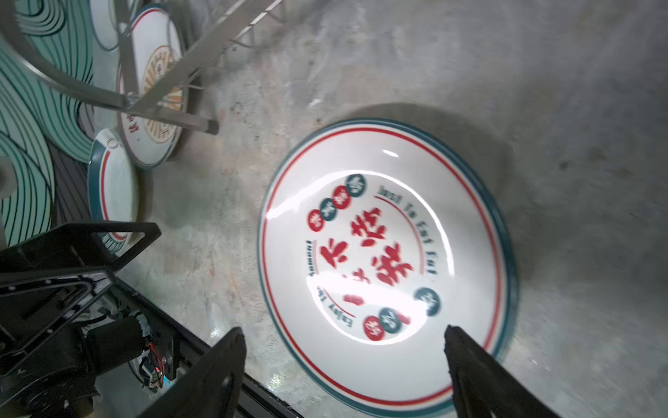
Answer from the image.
Measured from the camera, the farther of point column 568, row 256 and point column 332, row 141 is point column 332, row 141.
From the lens, the red-character plate at column 386, row 260 is about 18.2 cm away.
Taking depth into account, the red-character plate at column 386, row 260 and point column 537, row 359 are 10.3 cm apart.
Of point column 224, row 102 and point column 308, row 65, the more distant from the viewpoint is point column 224, row 102.
From the lens, point column 273, row 54 is about 23.3 cm away.
The distance from the camera to point column 537, row 359 comes out to 14.0 cm.
Point column 353, row 214 has a depth from the camera of 19.4 cm.
